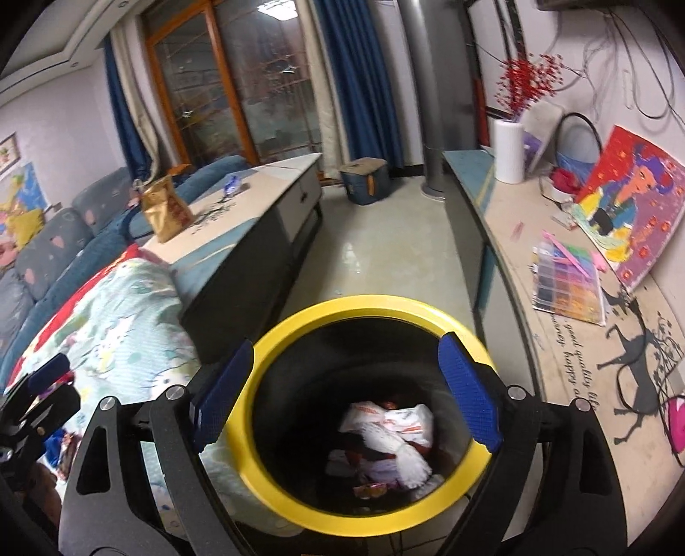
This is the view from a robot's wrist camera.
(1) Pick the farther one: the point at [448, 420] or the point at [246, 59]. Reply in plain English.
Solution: The point at [246, 59] is more distant.
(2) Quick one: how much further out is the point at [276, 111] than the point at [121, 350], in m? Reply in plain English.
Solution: Something like 1.75 m.
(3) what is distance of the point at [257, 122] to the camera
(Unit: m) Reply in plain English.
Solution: Its depth is about 2.09 m.
